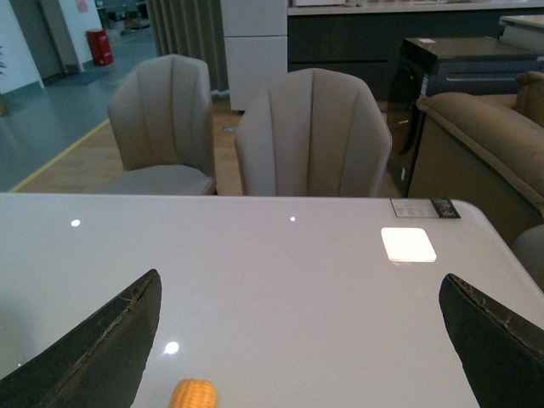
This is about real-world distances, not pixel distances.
The point at (503, 314) and the point at (279, 99) are ninety-nine centimetres apart.
A string stretched from the point at (476, 300) to the point at (216, 359) would measure forty-four centimetres.
Between the point at (212, 354) and the point at (87, 372), the distance is forty-four centimetres.
Of the point at (279, 99) and the point at (476, 300), the one with the larger depth is the point at (279, 99).
The point at (216, 359) is at a depth of forty-six centimetres.
Comparing how far the point at (87, 372) and the point at (254, 347) are from the camera, the farther is the point at (254, 347).
